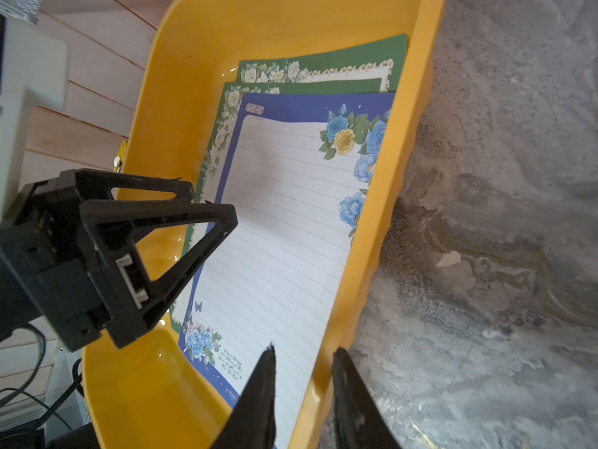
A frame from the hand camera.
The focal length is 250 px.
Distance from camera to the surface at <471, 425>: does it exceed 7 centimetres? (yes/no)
Yes.

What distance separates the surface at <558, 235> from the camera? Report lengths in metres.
I'd estimate 0.11 metres.

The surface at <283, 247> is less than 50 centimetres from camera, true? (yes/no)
Yes.

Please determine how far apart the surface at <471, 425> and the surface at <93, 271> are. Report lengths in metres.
Roughly 0.19 metres in a straight line.

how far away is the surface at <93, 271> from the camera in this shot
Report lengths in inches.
I'd say 4 inches.

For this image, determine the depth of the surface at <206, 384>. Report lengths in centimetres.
Estimated at 24 centimetres.

